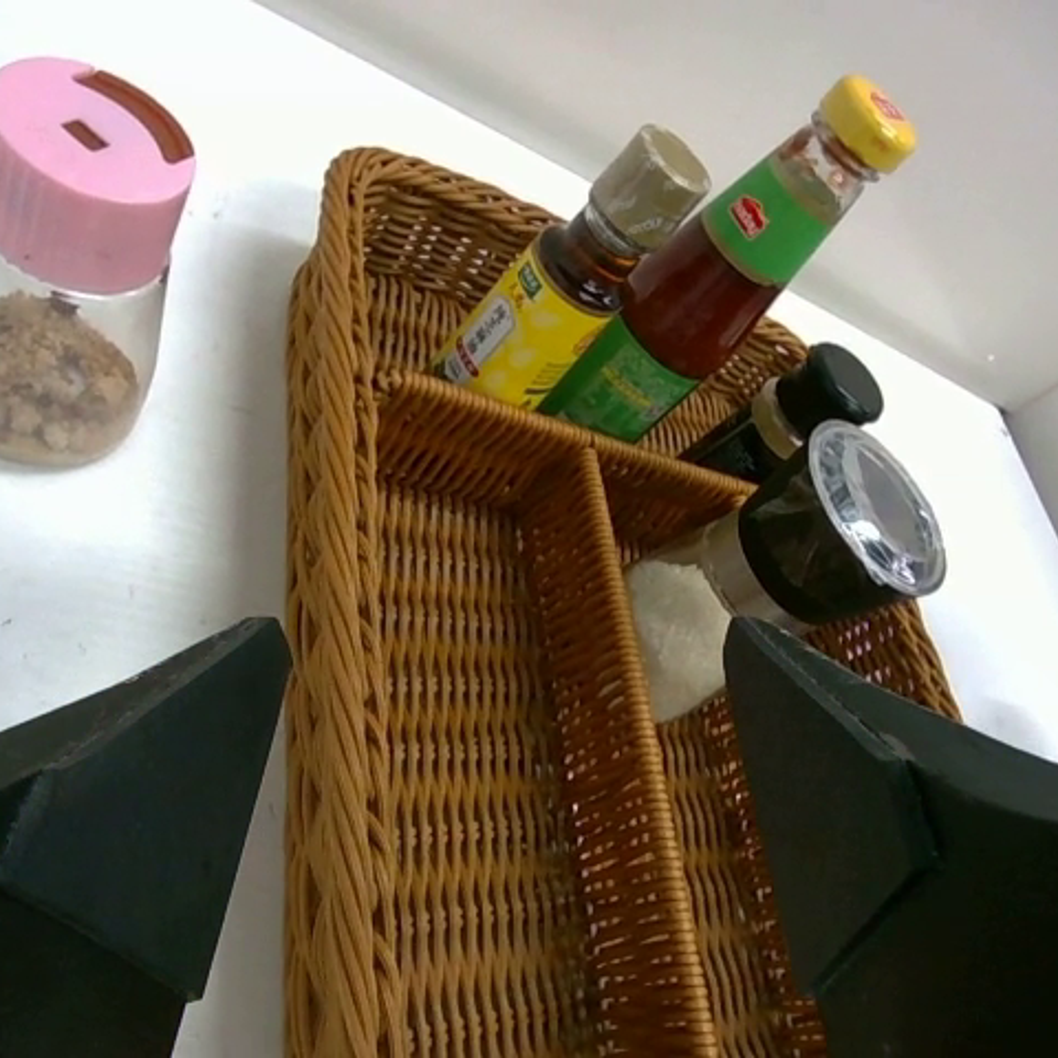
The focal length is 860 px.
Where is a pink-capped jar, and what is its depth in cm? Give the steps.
Pixel: (42, 331)
Opposite edges: (11, 459), (107, 74)
Span in the image = √((107 − 11)² + (459 − 74)²) = 397 px
Physical span ≈ 11.3 cm
Depth = focal length × physical span ÷ span in the image = 860 × 11.3 ÷ 397 = 24.5 cm
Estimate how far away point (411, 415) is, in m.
0.301
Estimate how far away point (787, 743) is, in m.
0.111
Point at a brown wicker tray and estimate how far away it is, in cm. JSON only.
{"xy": [527, 871], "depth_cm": 28.4}
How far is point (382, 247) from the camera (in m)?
0.368
